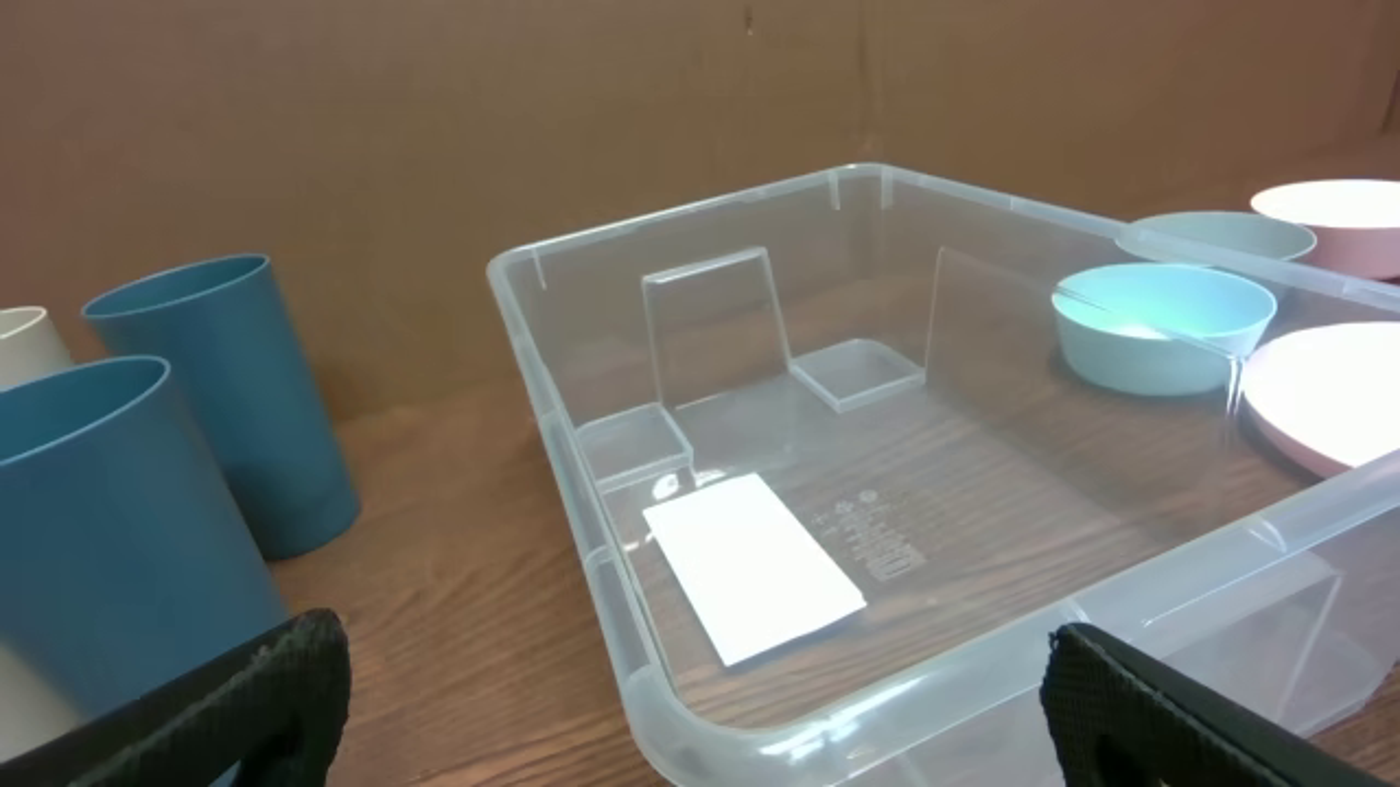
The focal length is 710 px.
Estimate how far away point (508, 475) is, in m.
0.467
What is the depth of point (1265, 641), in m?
0.177
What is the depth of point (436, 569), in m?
0.395
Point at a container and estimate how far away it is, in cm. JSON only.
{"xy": [790, 331], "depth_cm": 51.2}
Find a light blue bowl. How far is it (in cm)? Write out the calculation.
Location: (1160, 320)
Edges: (1057, 329), (1265, 329)
Span in the image = 1265 − 1057 = 208 px
Actual span ≈ 9.5 cm
Depth = focal length × actual span ÷ span in the image = 710 × 9.5 ÷ 208 = 32.4 cm
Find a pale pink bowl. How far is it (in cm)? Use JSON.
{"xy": [1344, 208], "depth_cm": 55.9}
